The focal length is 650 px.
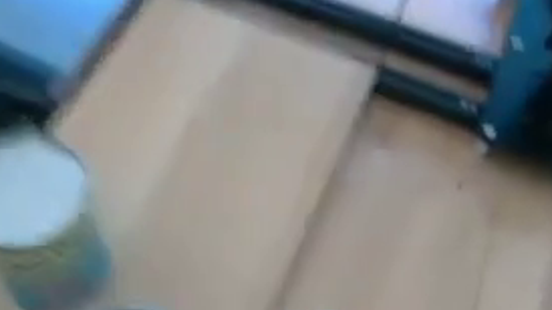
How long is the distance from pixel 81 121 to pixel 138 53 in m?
0.077

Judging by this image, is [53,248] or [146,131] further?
[146,131]

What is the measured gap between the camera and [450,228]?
0.511m

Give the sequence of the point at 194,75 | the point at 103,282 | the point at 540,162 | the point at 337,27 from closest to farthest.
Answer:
the point at 103,282 → the point at 194,75 → the point at 540,162 → the point at 337,27

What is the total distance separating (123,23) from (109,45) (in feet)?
0.087

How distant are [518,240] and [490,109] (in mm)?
111

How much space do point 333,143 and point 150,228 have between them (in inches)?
5.96

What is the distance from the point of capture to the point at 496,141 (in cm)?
53.9

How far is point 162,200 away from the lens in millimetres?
449

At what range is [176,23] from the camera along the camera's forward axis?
0.543 metres

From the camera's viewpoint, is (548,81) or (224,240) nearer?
(224,240)

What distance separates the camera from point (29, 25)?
5.801 ft

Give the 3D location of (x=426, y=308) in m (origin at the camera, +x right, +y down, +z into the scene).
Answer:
(0.109, 0.112, 0.470)

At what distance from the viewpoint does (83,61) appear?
0.533 m

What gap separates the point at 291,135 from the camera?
49.3 cm

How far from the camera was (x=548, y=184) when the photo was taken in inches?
21.46

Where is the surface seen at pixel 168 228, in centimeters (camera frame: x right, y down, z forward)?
(-7.3, 5.0, 43.7)

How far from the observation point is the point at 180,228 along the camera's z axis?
43.8 cm

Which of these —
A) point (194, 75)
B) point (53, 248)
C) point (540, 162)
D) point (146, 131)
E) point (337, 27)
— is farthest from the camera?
point (337, 27)

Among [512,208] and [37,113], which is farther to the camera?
[512,208]

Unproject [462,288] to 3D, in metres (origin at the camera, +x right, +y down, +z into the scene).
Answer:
(0.138, 0.100, 0.483)

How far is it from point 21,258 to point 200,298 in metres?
0.123

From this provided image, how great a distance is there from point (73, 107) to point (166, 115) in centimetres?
6.9
